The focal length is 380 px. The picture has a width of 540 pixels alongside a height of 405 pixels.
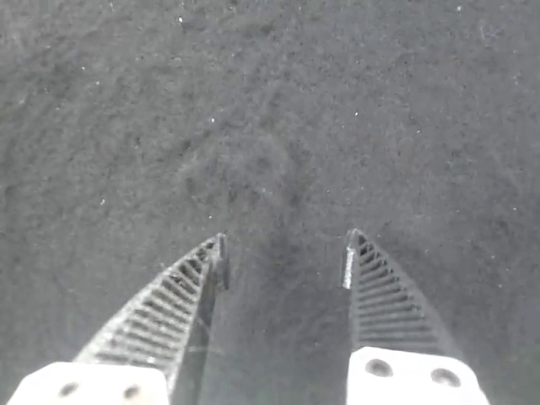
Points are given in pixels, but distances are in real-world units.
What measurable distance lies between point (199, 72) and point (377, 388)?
5.20 inches

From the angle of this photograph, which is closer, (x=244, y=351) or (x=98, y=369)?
(x=98, y=369)

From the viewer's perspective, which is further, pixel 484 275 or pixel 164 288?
pixel 484 275

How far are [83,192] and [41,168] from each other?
19 mm

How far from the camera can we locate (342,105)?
0.159 metres

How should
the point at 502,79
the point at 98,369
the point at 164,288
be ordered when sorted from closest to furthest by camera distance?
the point at 98,369 → the point at 164,288 → the point at 502,79

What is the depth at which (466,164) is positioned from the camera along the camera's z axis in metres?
0.156

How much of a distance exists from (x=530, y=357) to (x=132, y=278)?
15.3 cm

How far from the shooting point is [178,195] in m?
0.150

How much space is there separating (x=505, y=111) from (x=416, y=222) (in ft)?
0.204

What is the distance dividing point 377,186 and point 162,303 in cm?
9.6

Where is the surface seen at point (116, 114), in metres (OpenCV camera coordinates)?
(-0.060, -0.033, 0.154)

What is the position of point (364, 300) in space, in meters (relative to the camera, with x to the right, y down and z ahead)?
(0.026, 0.027, 0.099)

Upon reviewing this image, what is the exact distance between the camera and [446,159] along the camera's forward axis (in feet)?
0.514

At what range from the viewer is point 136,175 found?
15.0 centimetres

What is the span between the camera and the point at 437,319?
0.298ft

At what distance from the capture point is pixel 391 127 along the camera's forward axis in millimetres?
158

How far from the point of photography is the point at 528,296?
0.487 ft

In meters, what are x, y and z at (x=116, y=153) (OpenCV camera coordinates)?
(-0.059, -0.017, 0.151)

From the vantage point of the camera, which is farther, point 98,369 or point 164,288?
point 164,288

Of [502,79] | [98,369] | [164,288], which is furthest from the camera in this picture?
[502,79]

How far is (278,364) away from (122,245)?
7.3 centimetres

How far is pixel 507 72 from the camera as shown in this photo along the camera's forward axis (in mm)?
164
